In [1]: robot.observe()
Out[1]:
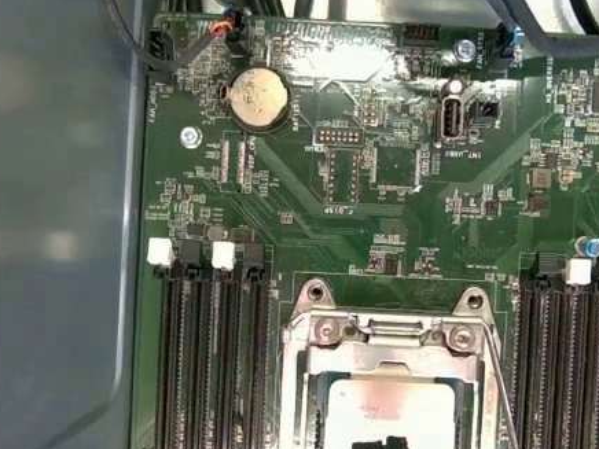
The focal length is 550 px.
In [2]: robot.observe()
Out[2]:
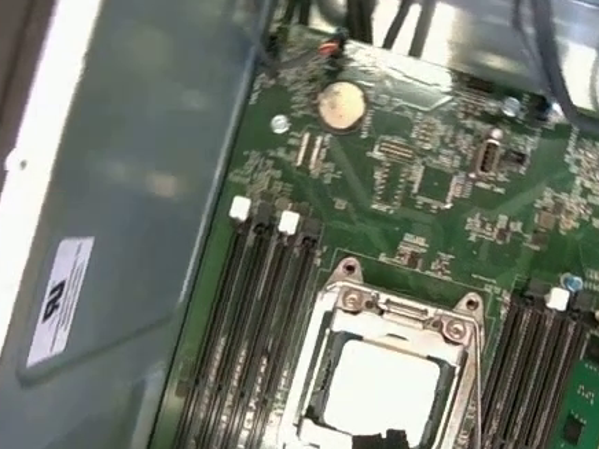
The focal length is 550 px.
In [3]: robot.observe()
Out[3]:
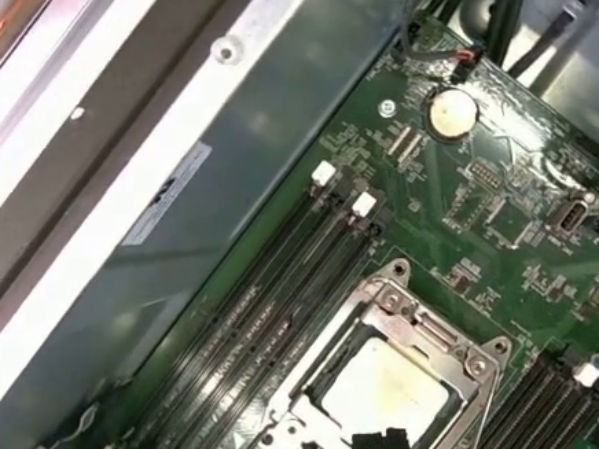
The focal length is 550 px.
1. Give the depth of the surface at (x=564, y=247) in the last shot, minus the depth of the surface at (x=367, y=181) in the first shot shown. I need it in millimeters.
36 millimeters
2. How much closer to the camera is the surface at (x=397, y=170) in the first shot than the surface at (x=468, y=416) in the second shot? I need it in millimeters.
39 millimeters
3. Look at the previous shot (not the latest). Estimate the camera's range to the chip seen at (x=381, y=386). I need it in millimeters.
approximately 226 millimeters
